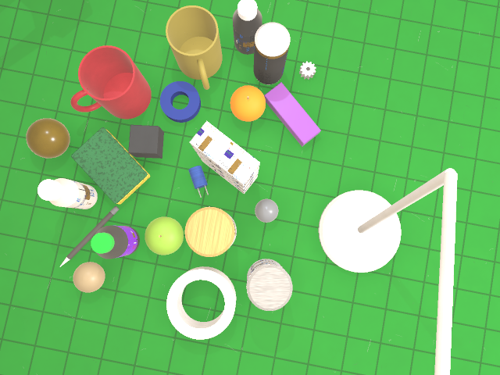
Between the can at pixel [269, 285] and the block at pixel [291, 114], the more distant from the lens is the block.
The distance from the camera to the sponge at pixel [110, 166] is 72 cm.
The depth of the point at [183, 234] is 71 cm.
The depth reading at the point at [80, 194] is 67 cm.
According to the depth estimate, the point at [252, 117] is 72 cm from the camera.
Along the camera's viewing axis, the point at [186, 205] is 75 cm out.
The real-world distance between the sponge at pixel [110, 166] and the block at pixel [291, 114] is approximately 32 cm.
